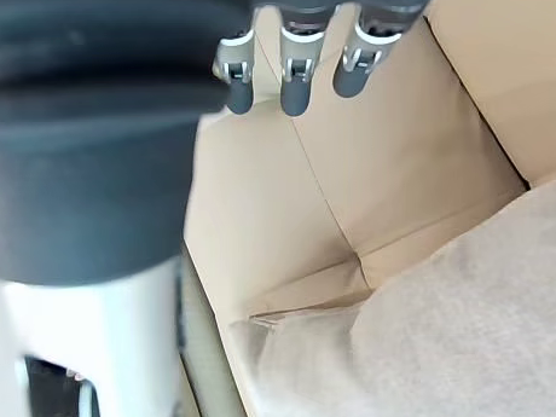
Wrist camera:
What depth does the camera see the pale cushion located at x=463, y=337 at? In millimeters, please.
Approx. 175 mm.
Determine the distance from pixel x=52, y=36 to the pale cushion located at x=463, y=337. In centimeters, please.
Approx. 19.0 cm.
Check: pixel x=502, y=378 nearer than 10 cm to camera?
Nope.
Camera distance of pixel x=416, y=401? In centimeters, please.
Approx. 19.4 cm.
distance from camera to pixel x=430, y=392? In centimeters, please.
Approx. 18.9 cm.
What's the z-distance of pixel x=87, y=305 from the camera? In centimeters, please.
Approx. 5.1 cm.
